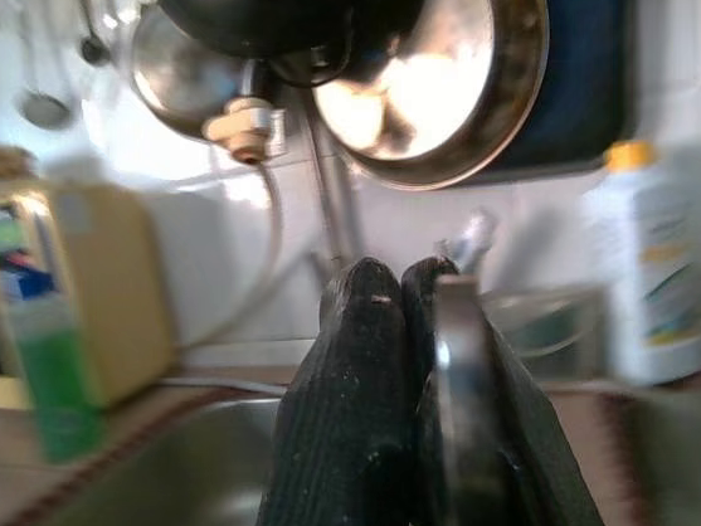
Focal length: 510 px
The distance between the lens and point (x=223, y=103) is 0.551 metres.
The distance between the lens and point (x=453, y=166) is 0.532 metres.
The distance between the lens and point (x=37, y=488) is 0.482 metres.
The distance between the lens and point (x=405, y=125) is 0.520 metres.
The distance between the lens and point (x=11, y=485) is 0.496 metres.
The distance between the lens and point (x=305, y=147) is 0.630 metres.
